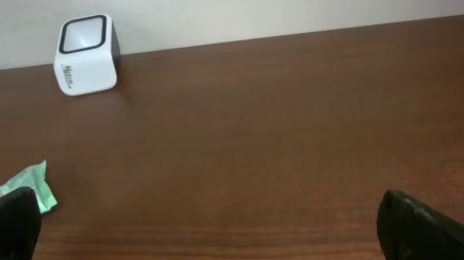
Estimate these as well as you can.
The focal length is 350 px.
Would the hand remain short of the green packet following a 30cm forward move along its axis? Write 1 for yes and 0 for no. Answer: 0
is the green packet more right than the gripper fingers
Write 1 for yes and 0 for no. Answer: 0
